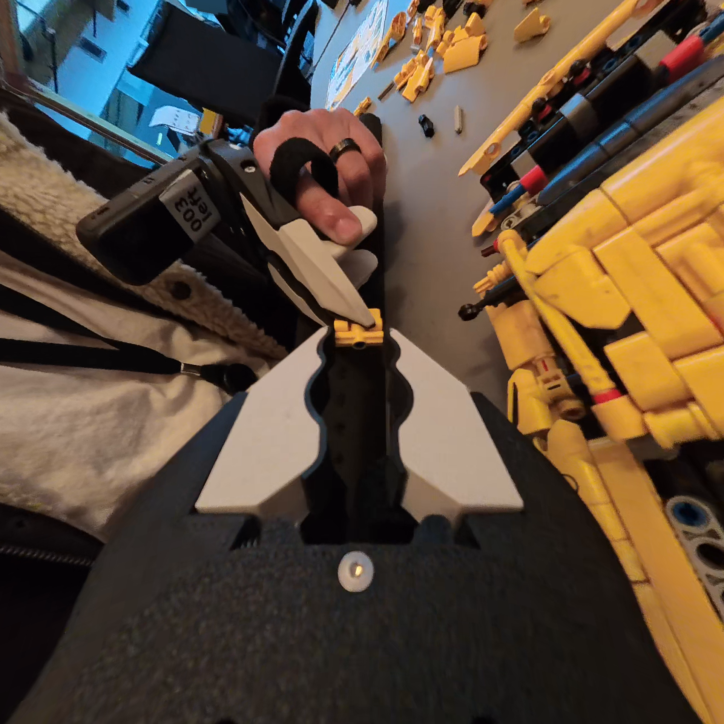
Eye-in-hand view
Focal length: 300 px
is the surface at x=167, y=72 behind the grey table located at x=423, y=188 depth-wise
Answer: yes
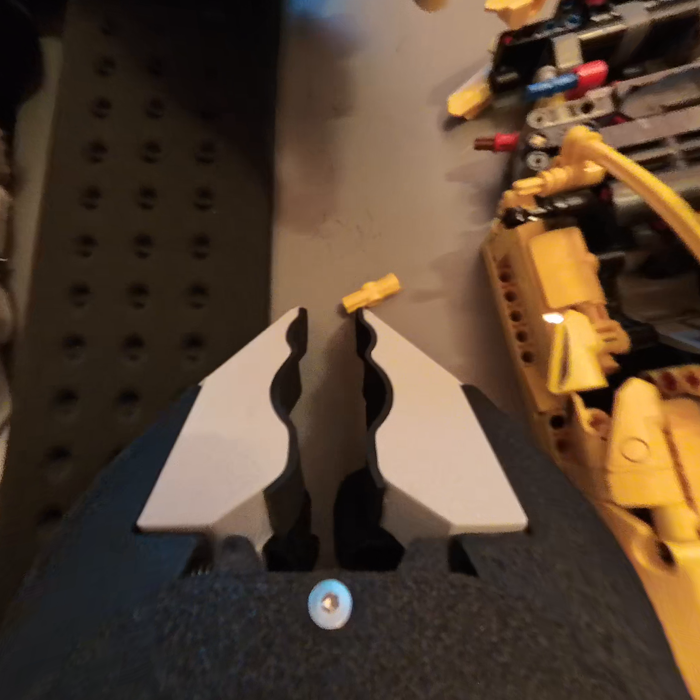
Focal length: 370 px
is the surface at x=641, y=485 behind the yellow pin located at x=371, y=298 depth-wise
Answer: no
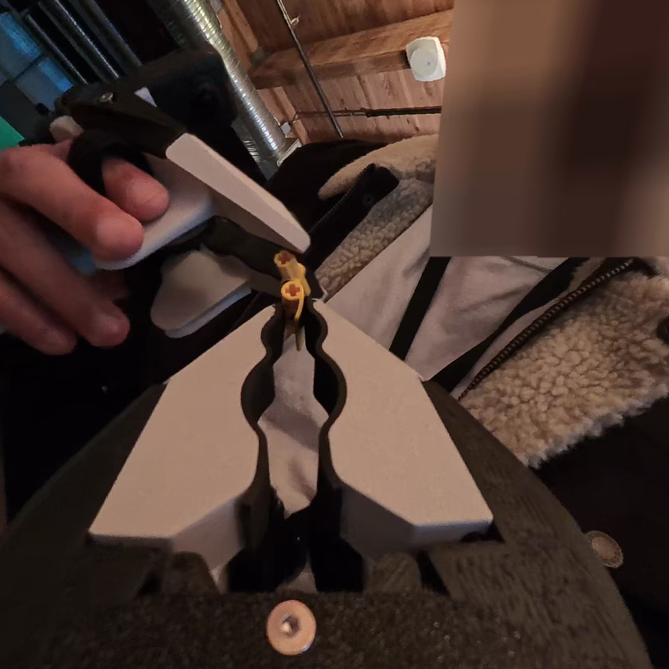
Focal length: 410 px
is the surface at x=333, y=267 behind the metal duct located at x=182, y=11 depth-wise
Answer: no
